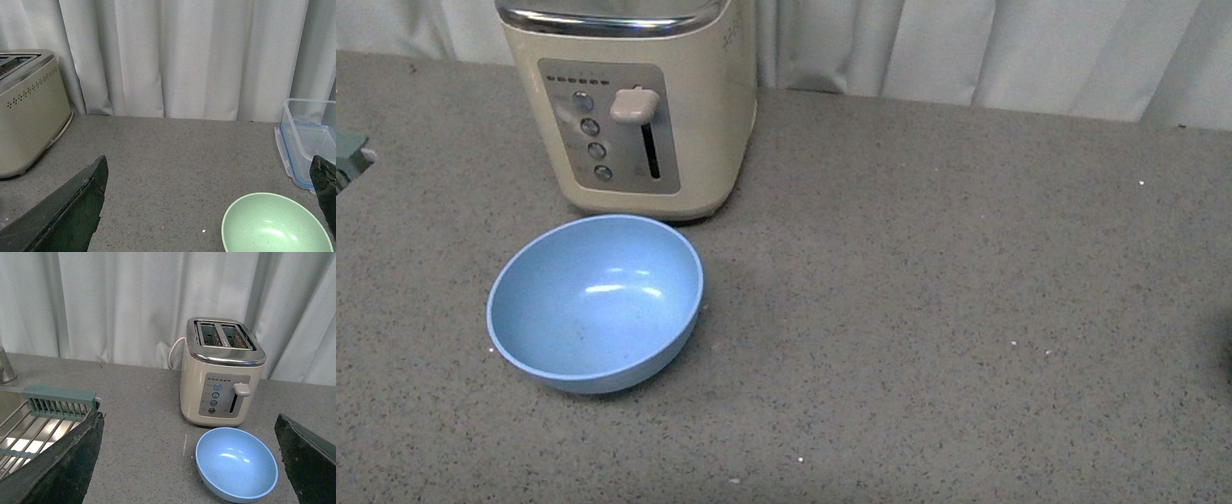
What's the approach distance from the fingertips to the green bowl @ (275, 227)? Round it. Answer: 0.15 m
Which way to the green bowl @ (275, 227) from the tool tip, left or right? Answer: right
